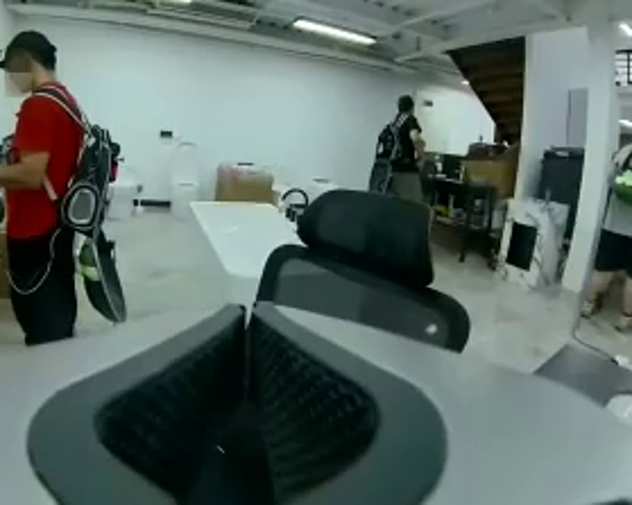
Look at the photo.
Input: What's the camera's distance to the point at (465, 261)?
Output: approx. 406.3 cm
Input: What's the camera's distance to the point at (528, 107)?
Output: approx. 356.4 cm
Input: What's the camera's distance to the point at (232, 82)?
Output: approx. 436.3 cm
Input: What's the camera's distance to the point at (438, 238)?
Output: approx. 473.4 cm
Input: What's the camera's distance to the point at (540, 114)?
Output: approx. 360.7 cm
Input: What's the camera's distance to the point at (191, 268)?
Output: approx. 302.7 cm
